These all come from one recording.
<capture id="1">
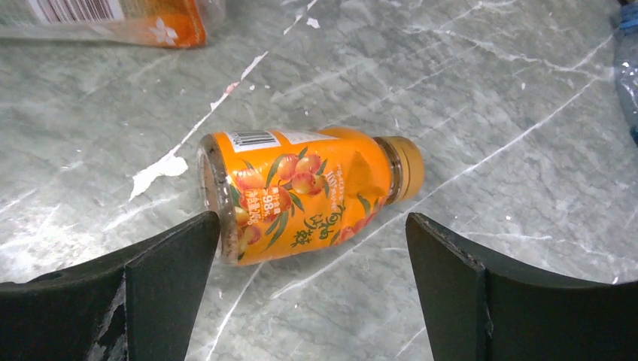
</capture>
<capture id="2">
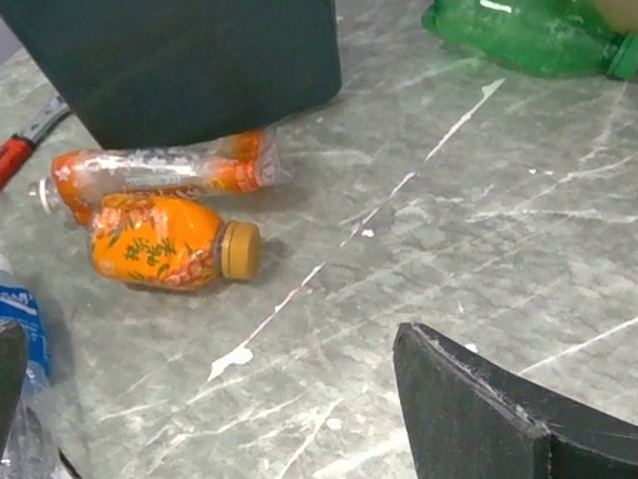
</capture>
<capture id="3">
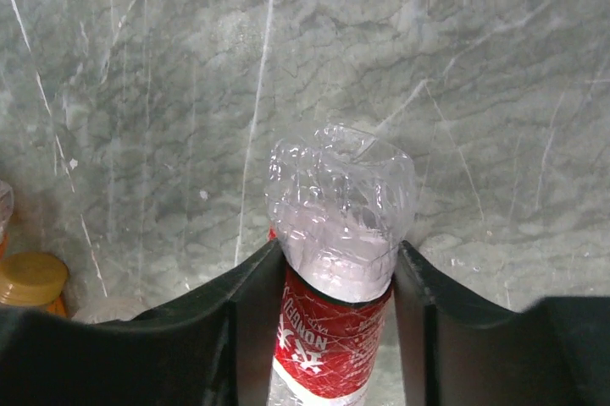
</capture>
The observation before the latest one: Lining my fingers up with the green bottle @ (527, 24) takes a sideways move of 22cm right.
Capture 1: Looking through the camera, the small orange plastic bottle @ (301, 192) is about 14cm away.
